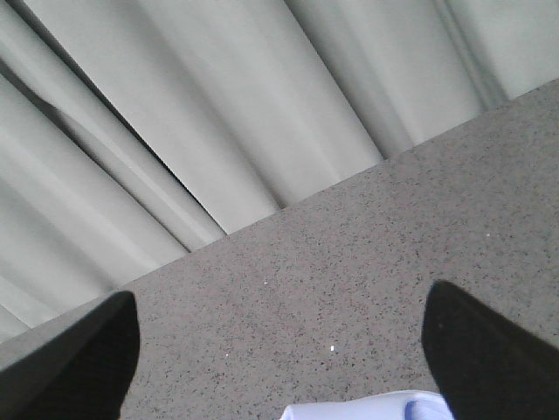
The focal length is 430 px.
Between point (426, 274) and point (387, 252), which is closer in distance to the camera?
point (426, 274)

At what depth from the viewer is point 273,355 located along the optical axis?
429 millimetres

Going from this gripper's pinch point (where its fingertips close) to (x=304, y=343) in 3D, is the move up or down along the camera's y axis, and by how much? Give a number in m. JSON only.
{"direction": "down", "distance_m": 0.107}

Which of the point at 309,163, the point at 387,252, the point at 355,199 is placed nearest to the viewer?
the point at 387,252

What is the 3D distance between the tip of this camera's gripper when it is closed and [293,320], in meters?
0.347

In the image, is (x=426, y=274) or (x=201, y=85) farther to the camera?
(x=201, y=85)

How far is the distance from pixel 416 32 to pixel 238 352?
1.350 ft

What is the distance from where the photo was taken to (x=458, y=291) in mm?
105

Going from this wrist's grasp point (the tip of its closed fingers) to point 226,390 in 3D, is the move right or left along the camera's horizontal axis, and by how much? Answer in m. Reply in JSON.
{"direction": "left", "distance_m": 0.056}

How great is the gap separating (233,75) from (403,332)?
369 mm

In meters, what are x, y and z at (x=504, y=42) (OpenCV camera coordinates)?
(0.261, -0.186, 0.507)

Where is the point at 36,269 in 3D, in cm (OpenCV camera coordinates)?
(-41.3, 11.6, 72.4)

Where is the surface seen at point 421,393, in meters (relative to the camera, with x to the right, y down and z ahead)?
(0.096, 0.133, 0.298)

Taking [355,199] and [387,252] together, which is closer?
[387,252]

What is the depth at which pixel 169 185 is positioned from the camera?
2.036 feet

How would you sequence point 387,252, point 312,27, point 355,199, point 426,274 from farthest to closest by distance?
point 355,199 > point 312,27 > point 387,252 > point 426,274

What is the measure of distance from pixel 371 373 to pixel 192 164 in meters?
0.364

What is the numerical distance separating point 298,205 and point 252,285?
144mm

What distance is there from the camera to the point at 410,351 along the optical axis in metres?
0.353

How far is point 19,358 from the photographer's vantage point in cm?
73.0

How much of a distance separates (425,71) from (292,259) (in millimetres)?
281

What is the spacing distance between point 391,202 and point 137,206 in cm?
38.1

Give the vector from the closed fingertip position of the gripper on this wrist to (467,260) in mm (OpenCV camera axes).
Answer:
(167, 22, 273)

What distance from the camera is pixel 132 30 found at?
1.672 ft

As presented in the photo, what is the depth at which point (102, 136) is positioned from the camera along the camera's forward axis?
574mm

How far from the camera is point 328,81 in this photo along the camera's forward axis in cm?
53.8

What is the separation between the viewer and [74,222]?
2.246 ft
